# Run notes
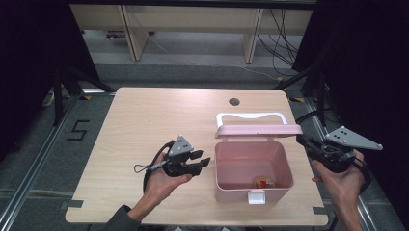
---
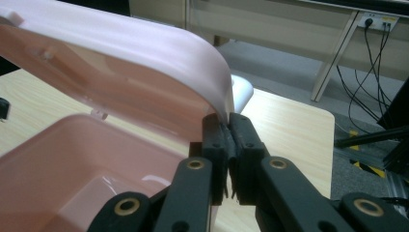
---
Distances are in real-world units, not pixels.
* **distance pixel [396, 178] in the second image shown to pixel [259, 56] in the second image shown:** 1476 mm.
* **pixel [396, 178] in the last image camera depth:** 1082 mm.
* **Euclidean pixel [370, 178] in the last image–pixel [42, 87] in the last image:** 1439 mm.
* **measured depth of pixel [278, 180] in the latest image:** 61 mm.
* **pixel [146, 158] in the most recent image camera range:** 284 mm.
